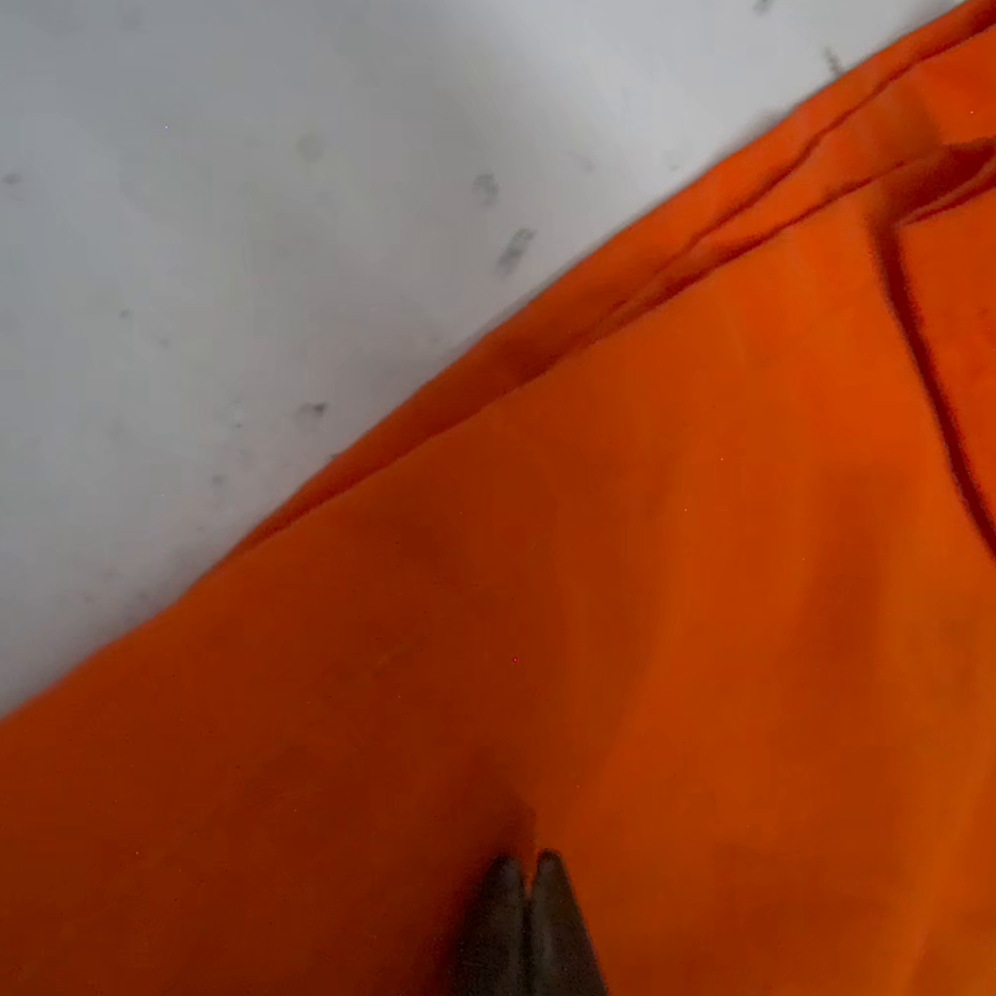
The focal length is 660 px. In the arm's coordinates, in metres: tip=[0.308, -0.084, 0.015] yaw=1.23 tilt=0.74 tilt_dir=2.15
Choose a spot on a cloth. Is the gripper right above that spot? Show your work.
Cloth: at (738, 602)
Going straight down, the gripper lands at: (484, 859)
Gap right in the image ≈ 0.046 m
Gap up in the image ≈ 0.037 m
Image right, in the arm's axes = (cos(yaw), sin(yaw)) = (cos(1.23), sin(1.23)) = (0.334, 0.942)
Image up, in the arm's axes = (-sin(yaw), cos(yaw)) = (-0.942, 0.334)
Move = gap right × image right + gap up × image up = 0.046 × (0.334, 0.942) + 0.037 × (-0.942, 0.334) = (-0.019, 0.056) m
New position = tip + move = (0.308, -0.084) + (-0.019, 0.056) = (0.289, -0.028) m
Distance to move = √((-0.019)² + 0.056²) = 0.059 m
Lined up (within 0.02 m)? 0.059 ≥ 0.02, so no
